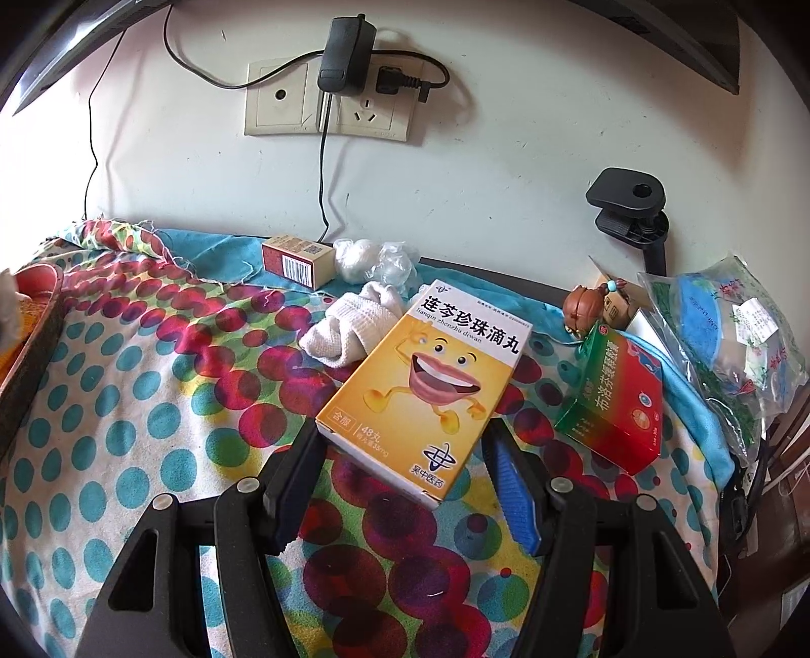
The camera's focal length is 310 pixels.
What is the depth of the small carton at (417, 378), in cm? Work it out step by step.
Physical span ≈ 4.9 cm
Edge pixels: (372, 350), (487, 421)
Apparent span = √((487 − 372)² + (421 − 350)²) = 135 px
Distance = focal length × physical span ÷ apparent span = 310 × 4.9 ÷ 135 = 11.3 cm
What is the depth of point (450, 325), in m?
0.124
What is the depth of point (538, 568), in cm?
11.0
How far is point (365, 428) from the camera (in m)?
0.099
